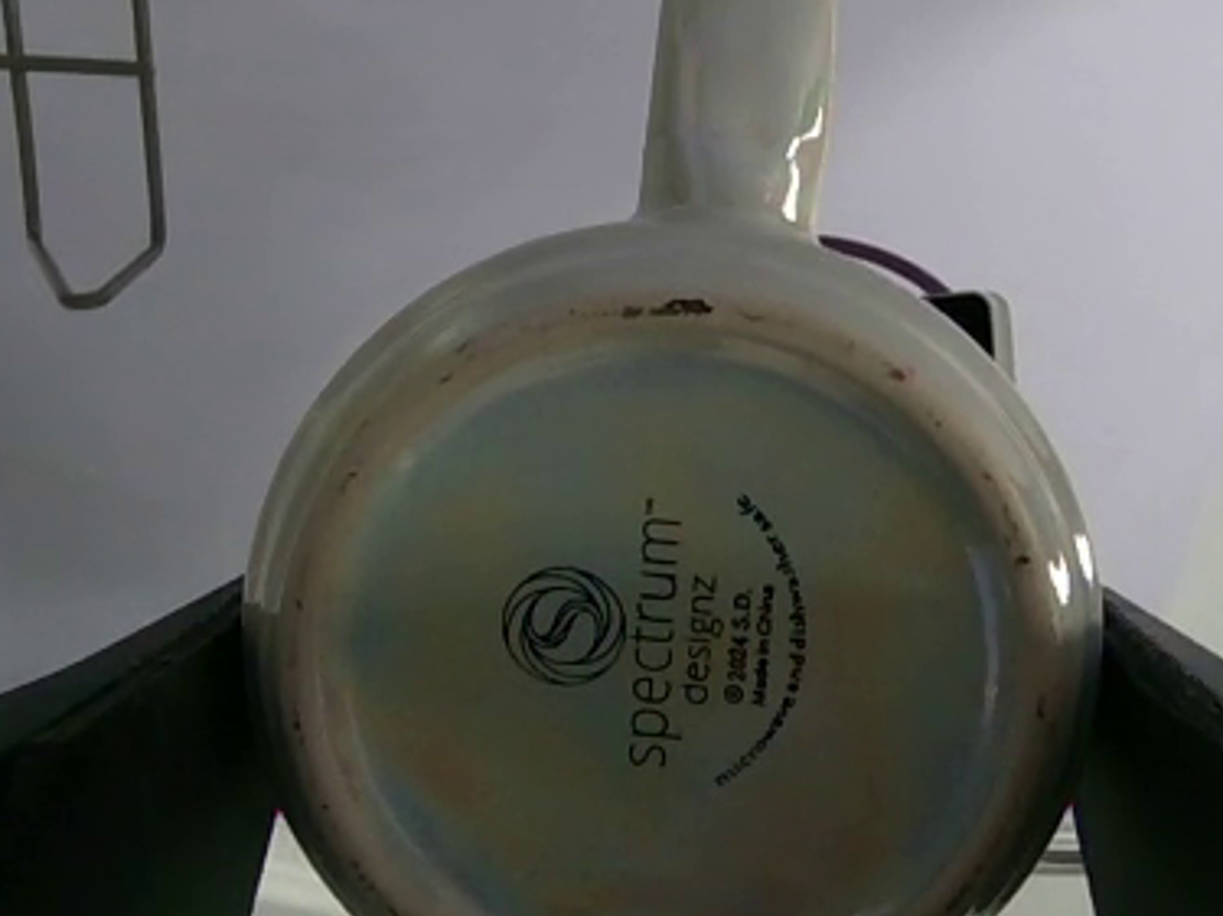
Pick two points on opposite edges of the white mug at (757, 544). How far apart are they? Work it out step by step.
Real size ~ 7.4 cm
Edges: (421, 299), (1074, 776)
Apparent size = sqrt((1074 - 421)**2 + (776 - 299)**2) = 809 px
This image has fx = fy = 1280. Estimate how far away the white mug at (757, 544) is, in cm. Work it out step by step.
Distance from the camera = focal length * real size / apparent size = 1280 * 7.4 / 809 = 11.7 cm
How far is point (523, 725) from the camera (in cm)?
11.6
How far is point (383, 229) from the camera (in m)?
0.755
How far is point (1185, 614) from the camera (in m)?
1.056
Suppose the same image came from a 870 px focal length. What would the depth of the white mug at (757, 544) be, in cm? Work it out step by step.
Distance from the camera = focal length * real size / apparent size = 870 * 7.4 / 809 = 8.0 cm
